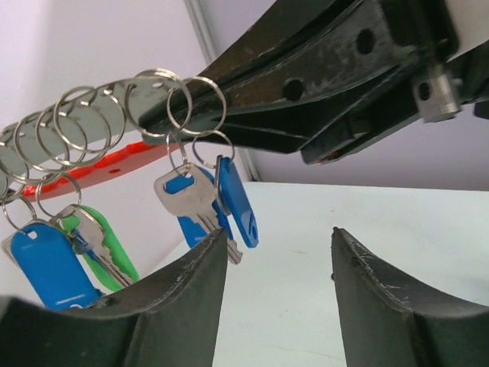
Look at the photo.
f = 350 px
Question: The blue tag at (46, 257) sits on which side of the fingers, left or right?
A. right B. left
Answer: B

